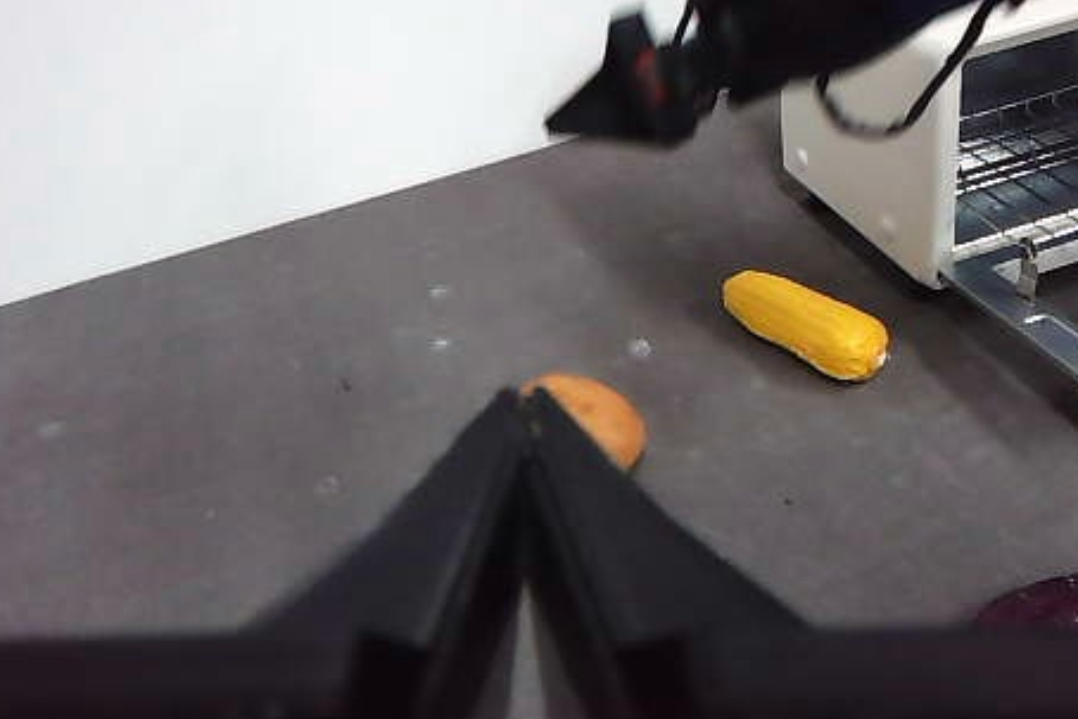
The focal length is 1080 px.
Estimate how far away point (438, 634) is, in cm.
7.7
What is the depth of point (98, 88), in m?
0.897
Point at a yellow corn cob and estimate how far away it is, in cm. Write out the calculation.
Position in the image: (813, 323)
Edges: (790, 350), (818, 293)
Size in the image = sqrt((818 - 790)**2 + (350 - 293)**2) = 64 px
Physical size ~ 4.2 cm
Depth = focal length * physical size / size in the image = 1080 * 4.2 / 64 = 70.9 cm
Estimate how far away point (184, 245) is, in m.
0.986
